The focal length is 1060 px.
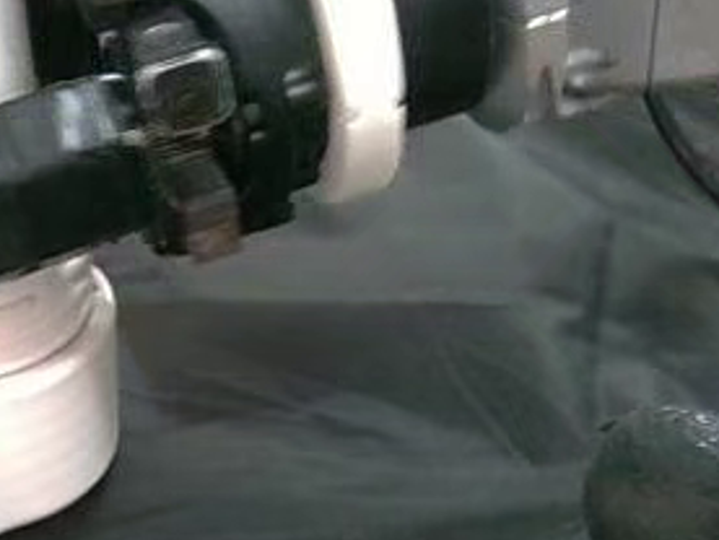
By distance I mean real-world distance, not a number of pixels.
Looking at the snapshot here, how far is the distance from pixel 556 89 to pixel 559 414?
0.108 metres

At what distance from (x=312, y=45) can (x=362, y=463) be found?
0.117 meters

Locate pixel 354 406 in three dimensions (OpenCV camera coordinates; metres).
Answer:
(-0.001, 0.034, 0.269)

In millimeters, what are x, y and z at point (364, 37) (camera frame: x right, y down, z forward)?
(0, -35, 167)

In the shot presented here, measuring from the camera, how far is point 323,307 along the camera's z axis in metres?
0.302

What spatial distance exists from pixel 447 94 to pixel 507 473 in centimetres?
10.4

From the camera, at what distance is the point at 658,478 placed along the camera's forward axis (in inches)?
3.64

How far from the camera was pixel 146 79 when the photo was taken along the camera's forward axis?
0.502 ft

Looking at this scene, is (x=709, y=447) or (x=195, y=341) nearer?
(x=709, y=447)

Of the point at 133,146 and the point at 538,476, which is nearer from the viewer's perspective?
the point at 133,146

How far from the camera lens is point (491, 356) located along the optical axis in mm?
293

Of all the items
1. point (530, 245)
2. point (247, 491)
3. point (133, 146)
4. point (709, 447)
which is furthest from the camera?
point (530, 245)

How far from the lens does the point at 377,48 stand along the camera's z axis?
168 millimetres

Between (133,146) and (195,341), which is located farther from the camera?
(195,341)

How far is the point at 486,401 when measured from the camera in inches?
10.92

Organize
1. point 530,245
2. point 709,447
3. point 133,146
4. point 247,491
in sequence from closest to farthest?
point 709,447 → point 133,146 → point 247,491 → point 530,245

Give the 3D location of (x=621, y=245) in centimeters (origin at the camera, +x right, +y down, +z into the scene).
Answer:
(7.8, -0.6, 33.8)

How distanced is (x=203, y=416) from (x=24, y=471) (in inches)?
2.37

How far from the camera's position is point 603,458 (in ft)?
0.339

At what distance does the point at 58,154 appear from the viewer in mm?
152

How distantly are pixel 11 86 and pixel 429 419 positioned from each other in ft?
0.471

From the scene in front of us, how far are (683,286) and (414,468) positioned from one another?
11.4 centimetres

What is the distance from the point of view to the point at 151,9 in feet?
0.523
